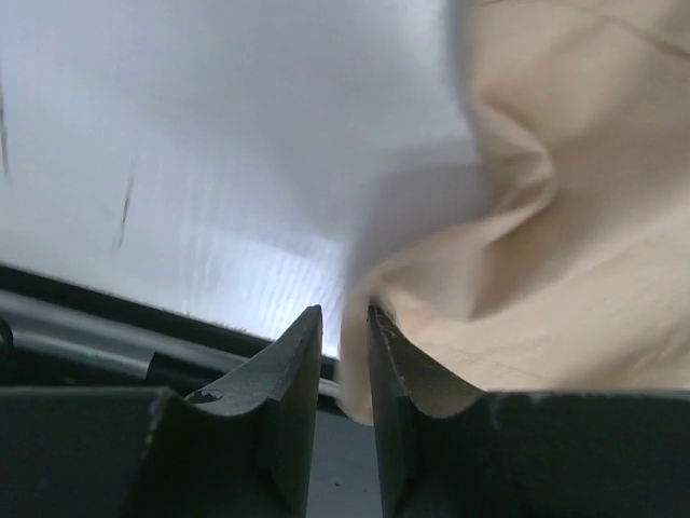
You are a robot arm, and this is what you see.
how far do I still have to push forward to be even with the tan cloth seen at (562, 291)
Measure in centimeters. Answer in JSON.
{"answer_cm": 1.4}

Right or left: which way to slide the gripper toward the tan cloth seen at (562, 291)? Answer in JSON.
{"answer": "right"}

